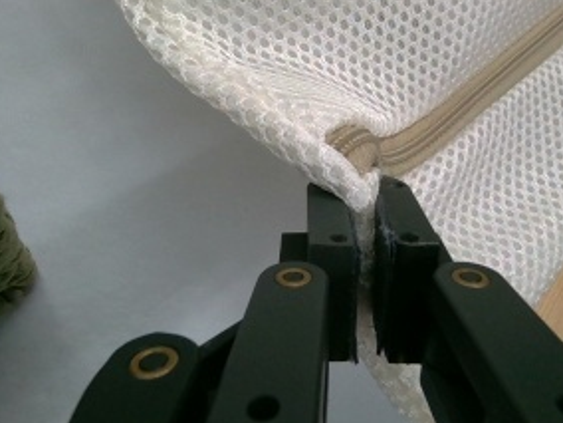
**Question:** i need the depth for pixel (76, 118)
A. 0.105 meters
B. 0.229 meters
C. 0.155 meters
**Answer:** C

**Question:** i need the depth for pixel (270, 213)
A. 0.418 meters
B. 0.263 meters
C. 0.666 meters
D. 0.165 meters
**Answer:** D

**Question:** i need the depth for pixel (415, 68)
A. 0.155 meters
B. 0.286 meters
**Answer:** A

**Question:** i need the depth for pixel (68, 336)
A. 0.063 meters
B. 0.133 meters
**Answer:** B

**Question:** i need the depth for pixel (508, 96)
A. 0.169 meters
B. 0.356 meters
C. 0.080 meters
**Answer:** A

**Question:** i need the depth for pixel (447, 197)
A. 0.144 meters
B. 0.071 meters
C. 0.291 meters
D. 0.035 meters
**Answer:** A

